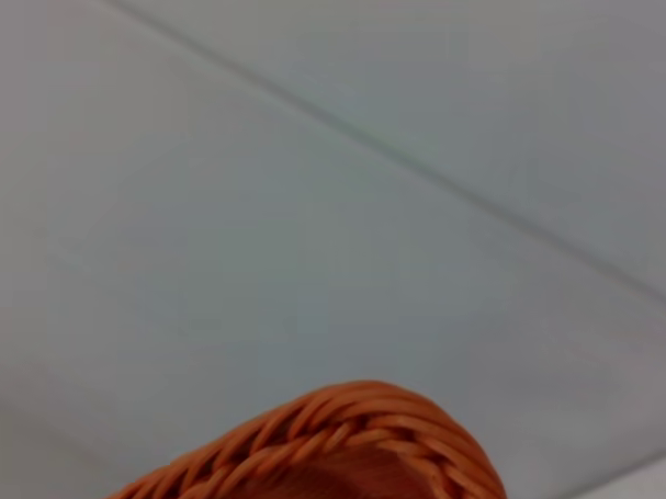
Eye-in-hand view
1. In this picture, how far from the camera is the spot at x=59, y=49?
Roughly 45.9 centimeters
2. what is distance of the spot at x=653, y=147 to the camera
Roughly 36.3 centimeters
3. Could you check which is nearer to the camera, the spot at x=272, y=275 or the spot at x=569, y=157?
The spot at x=569, y=157
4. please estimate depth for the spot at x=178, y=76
Roughly 44.2 centimeters
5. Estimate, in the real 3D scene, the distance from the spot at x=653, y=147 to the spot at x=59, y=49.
Roughly 38.0 centimeters
